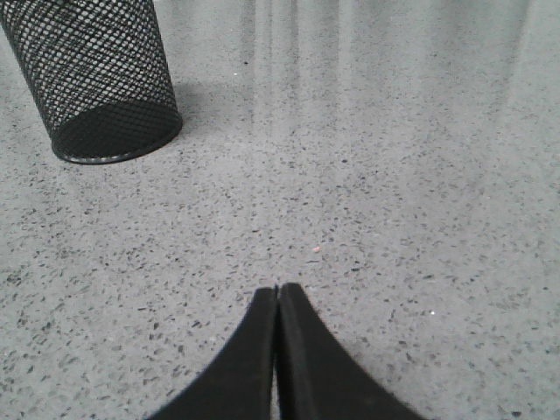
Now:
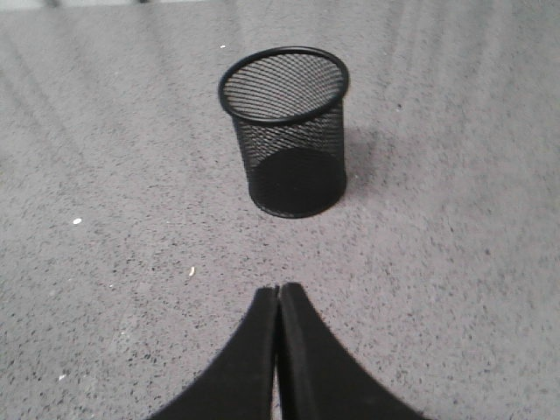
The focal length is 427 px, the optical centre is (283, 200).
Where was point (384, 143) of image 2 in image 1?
[228, 91]
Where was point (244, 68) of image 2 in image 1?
out of view
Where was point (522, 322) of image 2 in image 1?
[391, 215]
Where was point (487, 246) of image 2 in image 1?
[344, 156]
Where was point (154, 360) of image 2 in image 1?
out of view
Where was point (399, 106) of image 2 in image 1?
[245, 63]
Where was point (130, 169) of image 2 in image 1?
out of view
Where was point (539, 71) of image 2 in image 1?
[382, 30]
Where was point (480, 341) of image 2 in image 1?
[343, 242]
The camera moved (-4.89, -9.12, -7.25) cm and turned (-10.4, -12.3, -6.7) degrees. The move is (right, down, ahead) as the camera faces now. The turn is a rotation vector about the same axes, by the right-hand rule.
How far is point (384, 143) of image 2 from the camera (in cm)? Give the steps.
In image 1: (228, 91)
Lens distortion: small
Corrected for the turn = (228, 91) rotated by (10.4, 12.3, 6.7) degrees = (338, 3)
Shift in y = 3 - 143 = -140 px
Pixels from centre = 3 - 200 = -197 px
Depth = (focal length * move down - pixels from centre * move ahead) / shift = (427 * (-9.12) - (-197) * (-7.25)) / (-140) = (-3894.24 - 1428.25) / (-140) = -5322.49 / (-140) = 38.0 cm
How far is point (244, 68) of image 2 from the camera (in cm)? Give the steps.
In image 1: out of view, so can't triangulate
Estimated depth ≈ 31.7 cm
